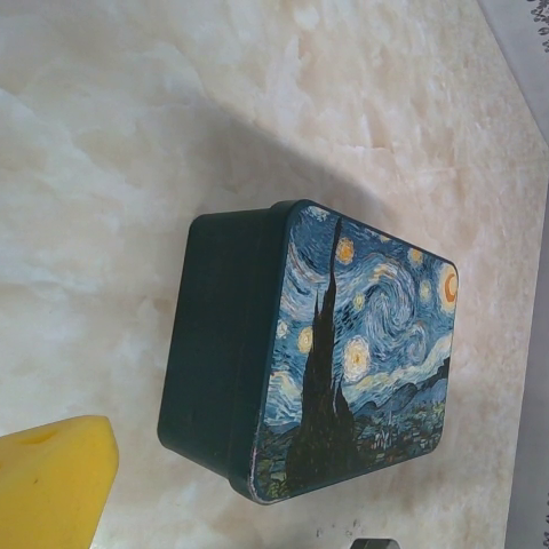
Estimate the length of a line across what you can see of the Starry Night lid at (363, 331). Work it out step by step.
True size ≈ 12.6 cm
Edges: (341, 480), (379, 233)
Size in pixels = sqrt((379 - 341)^2 + (480 - 233)^2) = 250 px
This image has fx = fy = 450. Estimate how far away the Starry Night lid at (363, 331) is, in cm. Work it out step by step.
Depth = focal length * true size / size in pixels = 450 * 12.6 / 250 = 22.7 cm
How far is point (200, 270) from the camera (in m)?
0.221
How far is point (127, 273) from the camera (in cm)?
21.0
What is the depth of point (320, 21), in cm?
30.9
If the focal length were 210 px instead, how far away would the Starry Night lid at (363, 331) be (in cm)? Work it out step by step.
Depth = focal length * true size / size in pixels = 210 * 12.6 / 250 = 10.6 cm
